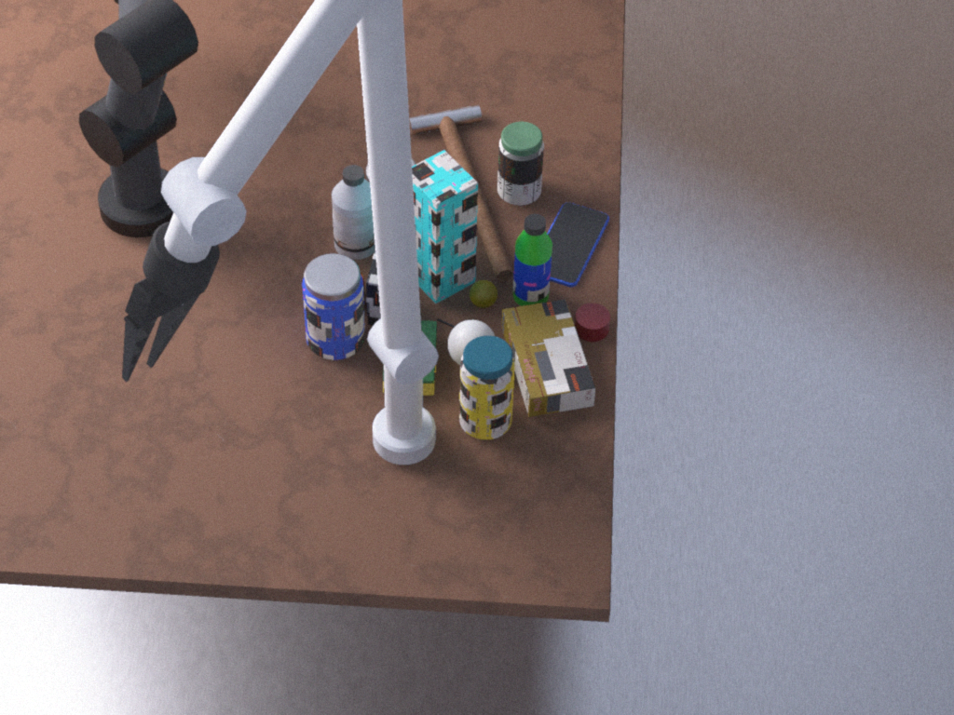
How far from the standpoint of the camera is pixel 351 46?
3247mm

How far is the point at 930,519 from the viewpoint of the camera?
3.766 metres

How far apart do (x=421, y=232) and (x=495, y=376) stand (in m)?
0.286

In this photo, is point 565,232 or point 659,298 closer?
point 565,232

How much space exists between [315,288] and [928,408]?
5.310ft

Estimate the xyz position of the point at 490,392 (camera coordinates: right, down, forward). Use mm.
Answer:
(18, 46, 2674)

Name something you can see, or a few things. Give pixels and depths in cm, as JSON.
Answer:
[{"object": "box", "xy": [444, 225], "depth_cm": 279.6}, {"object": "phone", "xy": [574, 241], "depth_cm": 298.1}]

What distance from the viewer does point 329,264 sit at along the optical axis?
2767 mm

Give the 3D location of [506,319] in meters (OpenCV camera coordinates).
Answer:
(0.041, -0.052, 2.842)

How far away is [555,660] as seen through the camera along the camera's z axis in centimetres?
356.2

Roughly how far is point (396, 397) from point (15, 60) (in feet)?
3.232

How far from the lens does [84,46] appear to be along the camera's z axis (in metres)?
3.235

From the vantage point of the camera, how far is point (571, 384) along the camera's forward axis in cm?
277.2

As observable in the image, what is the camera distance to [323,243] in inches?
117.32

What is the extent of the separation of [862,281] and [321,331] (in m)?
1.666

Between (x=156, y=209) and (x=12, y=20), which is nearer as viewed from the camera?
(x=156, y=209)

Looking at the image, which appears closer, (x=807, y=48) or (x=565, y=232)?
(x=565, y=232)

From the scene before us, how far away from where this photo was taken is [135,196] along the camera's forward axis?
294.5cm
